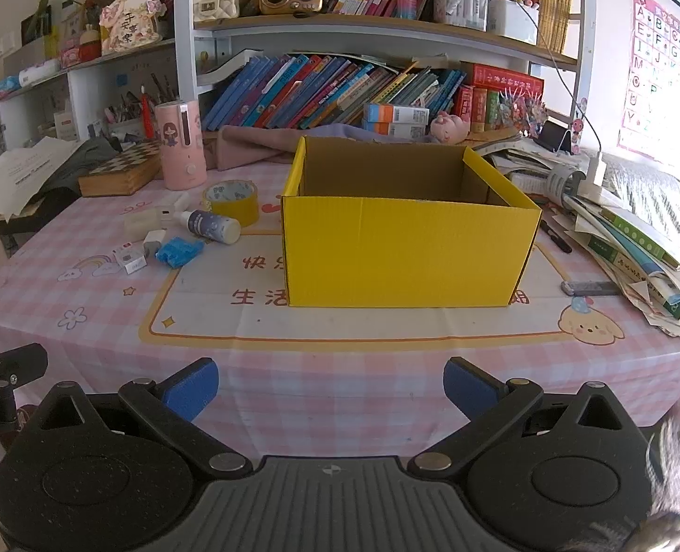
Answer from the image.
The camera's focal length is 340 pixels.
Which is nearest the camera out of the spot at pixel <337, 344> and the spot at pixel <269, 75>? Answer: the spot at pixel <337, 344>
How far is the spot at pixel <326, 362> from me, looking through this camera? I need it in inches. Answer: 11.5 inches
Quick sanity check: the spot at pixel <77, 129> more than 50 inches out from the camera? (Y/N) Answer: N
Distance of the spot at pixel <469, 15> from the lens? I need it in inches. Answer: 21.8 inches
is the spot at pixel <66, 135> more distant from the lens than the spot at pixel <166, 301>
(Y/N) Answer: Y
How much is the distance from the spot at pixel <77, 129> to the spot at pixel <269, 75>? I need it in inches. Answer: 23.8 inches
What is the direct line distance between the spot at pixel <66, 135> and the spot at pixel <166, 301>? I need it in inches. Answer: 36.1 inches
